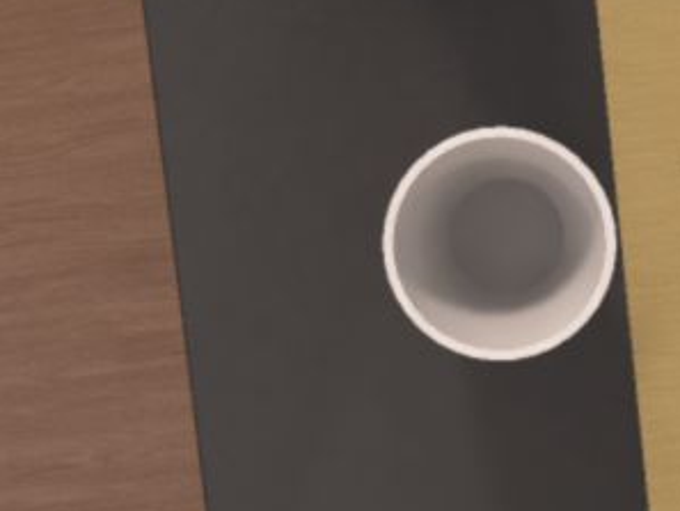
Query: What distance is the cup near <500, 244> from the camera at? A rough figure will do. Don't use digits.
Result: fifty-three centimetres
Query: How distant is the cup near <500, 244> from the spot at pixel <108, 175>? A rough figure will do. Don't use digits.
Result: one hundred two centimetres
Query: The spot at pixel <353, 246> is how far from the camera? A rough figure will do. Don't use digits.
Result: fifty-four centimetres
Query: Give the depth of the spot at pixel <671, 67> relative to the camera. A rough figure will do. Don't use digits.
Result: fifty-one centimetres
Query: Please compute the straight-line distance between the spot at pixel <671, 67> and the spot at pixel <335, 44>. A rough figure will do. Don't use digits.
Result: fourteen centimetres
